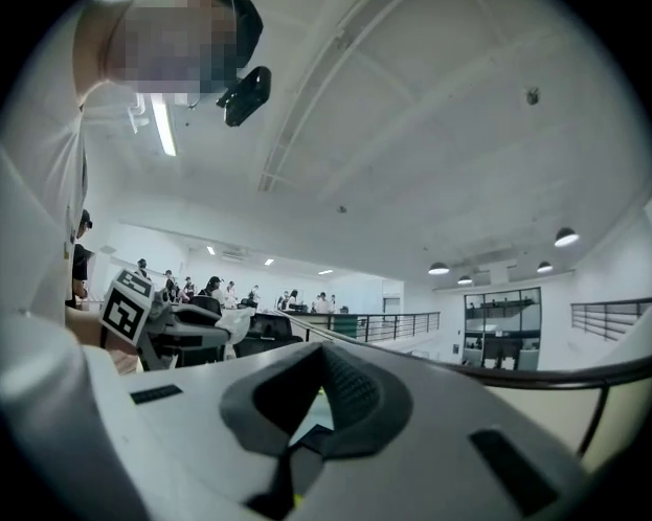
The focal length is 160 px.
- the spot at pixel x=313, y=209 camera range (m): 3.56
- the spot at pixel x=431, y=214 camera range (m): 3.45
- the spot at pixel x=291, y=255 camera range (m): 3.28
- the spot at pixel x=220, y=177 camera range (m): 2.71
